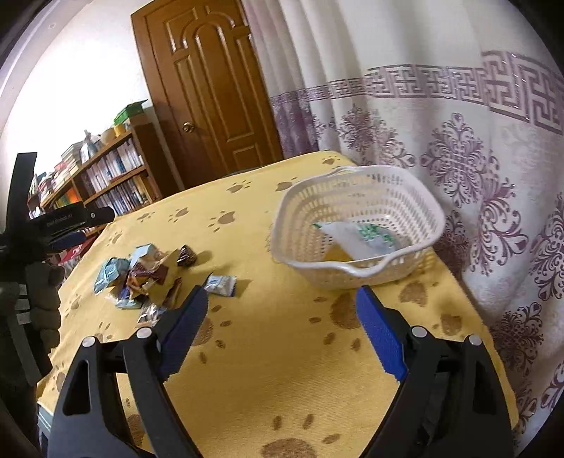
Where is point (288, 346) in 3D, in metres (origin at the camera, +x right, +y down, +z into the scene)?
(0.008, 0.108, 0.181)

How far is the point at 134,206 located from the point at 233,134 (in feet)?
2.973

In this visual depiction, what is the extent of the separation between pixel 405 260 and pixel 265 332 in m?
0.147

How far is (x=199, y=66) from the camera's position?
3.346 ft

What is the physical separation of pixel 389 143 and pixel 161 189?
134.2 cm

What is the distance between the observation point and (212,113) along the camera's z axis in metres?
1.208

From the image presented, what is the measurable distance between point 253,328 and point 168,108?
1505 millimetres

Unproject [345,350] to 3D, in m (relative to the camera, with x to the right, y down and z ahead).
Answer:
(0.057, 0.105, 0.162)

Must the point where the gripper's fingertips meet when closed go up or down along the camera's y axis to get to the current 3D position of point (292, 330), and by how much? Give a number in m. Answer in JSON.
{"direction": "down", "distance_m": 0.060}

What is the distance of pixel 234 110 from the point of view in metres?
1.209

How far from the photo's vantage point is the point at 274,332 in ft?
0.647

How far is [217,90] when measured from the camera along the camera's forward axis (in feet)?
3.689

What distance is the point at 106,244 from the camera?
46.9 centimetres

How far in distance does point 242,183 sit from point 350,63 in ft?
1.387

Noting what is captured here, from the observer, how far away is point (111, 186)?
1.178m

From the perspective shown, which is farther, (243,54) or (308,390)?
(243,54)

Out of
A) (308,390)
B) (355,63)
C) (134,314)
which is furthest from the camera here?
(355,63)

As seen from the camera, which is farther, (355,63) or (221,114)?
(221,114)

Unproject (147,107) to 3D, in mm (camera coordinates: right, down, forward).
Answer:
(-911, -844, 1106)

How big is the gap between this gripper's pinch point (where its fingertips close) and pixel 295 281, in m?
0.118

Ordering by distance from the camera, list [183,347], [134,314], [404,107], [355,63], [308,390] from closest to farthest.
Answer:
[183,347]
[308,390]
[404,107]
[134,314]
[355,63]

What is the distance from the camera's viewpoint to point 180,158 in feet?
4.453

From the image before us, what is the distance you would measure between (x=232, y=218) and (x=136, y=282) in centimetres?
21.2

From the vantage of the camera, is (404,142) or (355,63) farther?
(355,63)

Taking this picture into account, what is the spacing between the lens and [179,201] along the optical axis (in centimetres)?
56.5

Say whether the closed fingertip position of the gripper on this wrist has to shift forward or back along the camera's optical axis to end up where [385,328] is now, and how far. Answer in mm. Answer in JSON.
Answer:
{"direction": "back", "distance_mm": 53}

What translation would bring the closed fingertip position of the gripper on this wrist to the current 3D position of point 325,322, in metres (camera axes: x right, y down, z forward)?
(0.042, 0.052, 0.062)
